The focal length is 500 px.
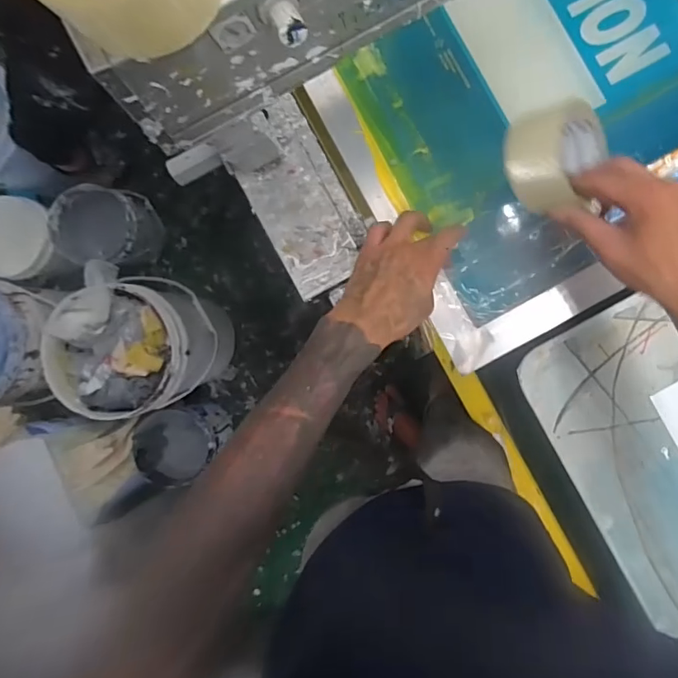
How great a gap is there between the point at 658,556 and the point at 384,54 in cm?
65.8

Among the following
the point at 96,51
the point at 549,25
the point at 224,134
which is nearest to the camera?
the point at 96,51

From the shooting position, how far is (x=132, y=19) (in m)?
0.285

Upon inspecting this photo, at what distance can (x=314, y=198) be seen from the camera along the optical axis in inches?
21.76

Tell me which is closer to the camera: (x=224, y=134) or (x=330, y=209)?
(x=224, y=134)

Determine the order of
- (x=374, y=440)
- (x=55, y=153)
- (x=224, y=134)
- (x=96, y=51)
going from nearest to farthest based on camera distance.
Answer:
(x=96, y=51)
(x=224, y=134)
(x=55, y=153)
(x=374, y=440)

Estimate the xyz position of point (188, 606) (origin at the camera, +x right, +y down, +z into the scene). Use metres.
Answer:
(-0.091, 0.169, 0.362)

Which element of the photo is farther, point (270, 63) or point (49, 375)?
point (49, 375)

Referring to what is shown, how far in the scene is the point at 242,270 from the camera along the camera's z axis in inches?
63.61

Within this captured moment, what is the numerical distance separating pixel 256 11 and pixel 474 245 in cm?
34.7

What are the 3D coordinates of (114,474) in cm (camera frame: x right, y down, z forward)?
(-53.0, 31.9, 138.4)

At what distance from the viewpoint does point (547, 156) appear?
38.6 cm

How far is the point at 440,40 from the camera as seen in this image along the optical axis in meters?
0.562

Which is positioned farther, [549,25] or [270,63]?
[549,25]

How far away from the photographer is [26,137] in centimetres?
121.5

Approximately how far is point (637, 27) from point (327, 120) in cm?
39.5

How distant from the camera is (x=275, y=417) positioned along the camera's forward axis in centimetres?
41.8

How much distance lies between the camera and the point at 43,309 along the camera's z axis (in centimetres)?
141.8

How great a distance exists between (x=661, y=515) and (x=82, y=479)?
4.021 feet

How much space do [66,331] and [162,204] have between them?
57.4 centimetres

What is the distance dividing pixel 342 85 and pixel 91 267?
0.882m

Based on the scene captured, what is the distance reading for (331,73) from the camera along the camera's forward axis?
55.7 cm

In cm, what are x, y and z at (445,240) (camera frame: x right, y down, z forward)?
(11.7, -10.7, 50.3)
